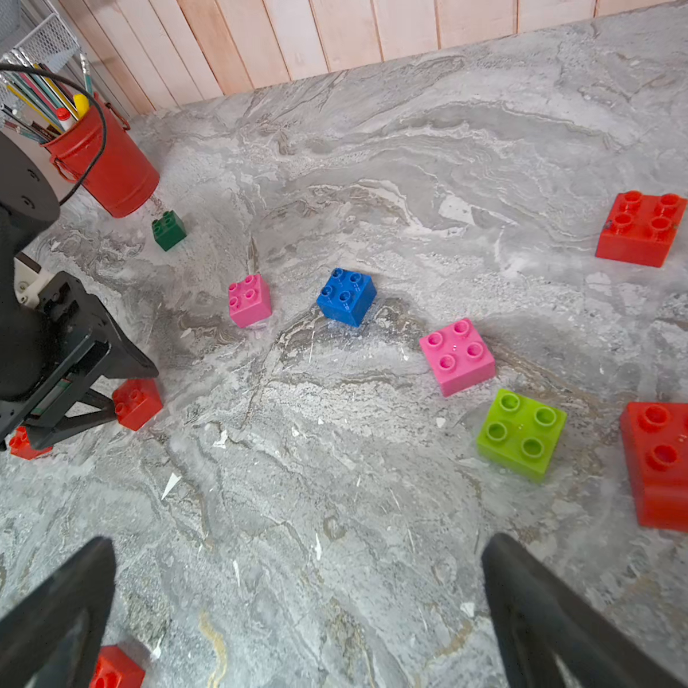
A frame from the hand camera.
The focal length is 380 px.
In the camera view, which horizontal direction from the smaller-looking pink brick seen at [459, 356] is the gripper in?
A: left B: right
A
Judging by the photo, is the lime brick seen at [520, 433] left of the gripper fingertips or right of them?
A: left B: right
B
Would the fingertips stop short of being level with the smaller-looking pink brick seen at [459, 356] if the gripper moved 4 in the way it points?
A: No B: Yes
B
